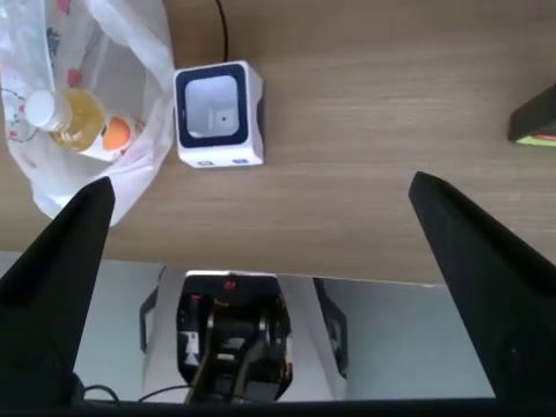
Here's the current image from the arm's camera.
How long would the bottle at (x=90, y=131) be if I held it up to a ruler?
a: 8.7 inches
b: 4.5 inches
b
Does the bottle at (x=90, y=131) stretch wider than 1 inch?
a: No
b: Yes
b
Of the bag and the bottle at (x=90, y=131), which one is farther from the camera?
a: the bag
b: the bottle
a
